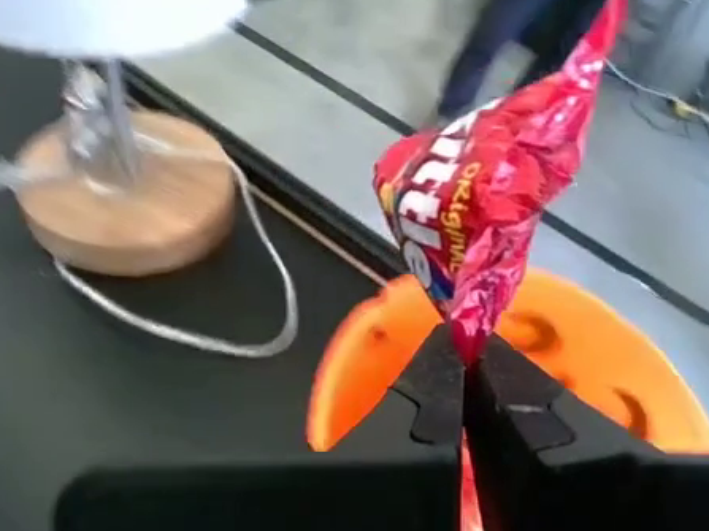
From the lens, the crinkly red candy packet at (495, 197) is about 0.3 ft away.
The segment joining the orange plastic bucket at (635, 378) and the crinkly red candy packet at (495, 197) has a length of 0.7 ft.
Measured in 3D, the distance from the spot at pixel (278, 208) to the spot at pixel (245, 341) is 0.4 ft.
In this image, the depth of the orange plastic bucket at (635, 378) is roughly 0.8 ft.
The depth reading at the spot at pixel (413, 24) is 8.0 ft.
